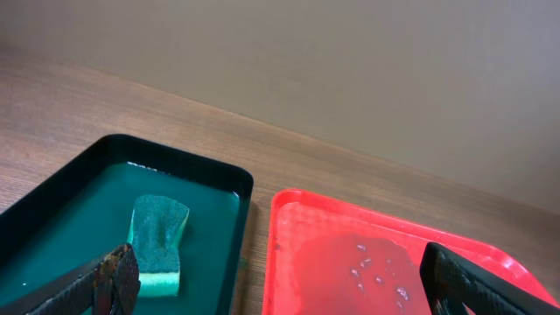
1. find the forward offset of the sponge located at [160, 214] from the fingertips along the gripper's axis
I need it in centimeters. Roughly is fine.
about 15 cm
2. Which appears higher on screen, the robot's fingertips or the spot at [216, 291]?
the robot's fingertips
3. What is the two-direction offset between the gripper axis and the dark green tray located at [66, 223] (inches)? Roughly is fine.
left 8 in, then down 4 in
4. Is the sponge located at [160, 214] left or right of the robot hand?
left
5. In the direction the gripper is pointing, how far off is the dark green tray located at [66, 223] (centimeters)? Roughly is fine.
about 14 cm
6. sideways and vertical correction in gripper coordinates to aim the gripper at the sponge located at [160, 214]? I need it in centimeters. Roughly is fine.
left 12 cm, then down 10 cm
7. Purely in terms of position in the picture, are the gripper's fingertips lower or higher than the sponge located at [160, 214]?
lower
